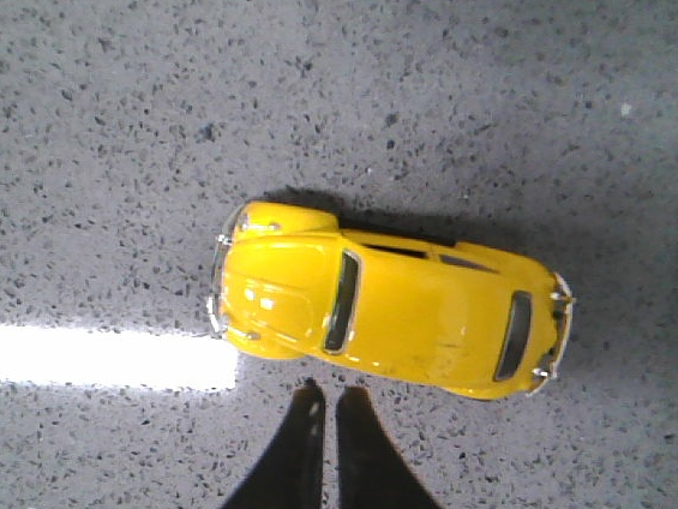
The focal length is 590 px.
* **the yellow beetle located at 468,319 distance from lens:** 0.17 metres
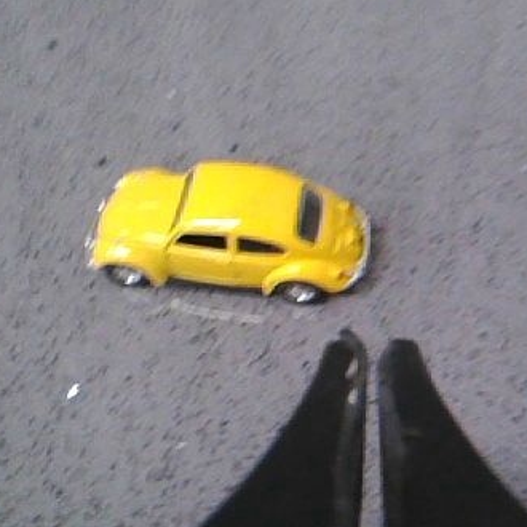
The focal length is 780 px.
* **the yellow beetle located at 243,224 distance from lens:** 0.29 metres
